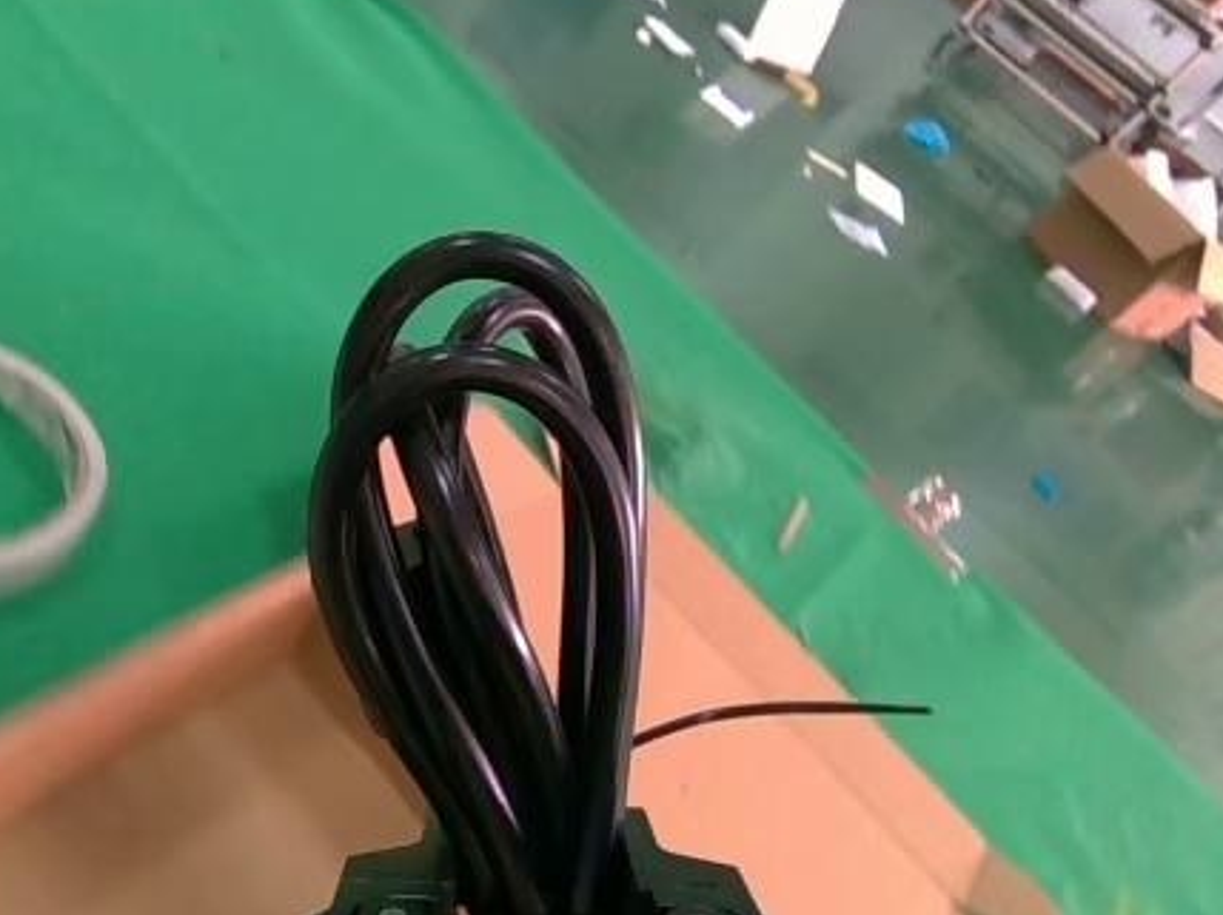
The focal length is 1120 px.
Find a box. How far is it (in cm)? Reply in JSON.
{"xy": [1113, 232], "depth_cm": 367.8}
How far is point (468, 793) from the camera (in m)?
0.13
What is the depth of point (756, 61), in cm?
389.7
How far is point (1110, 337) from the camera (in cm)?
390.1
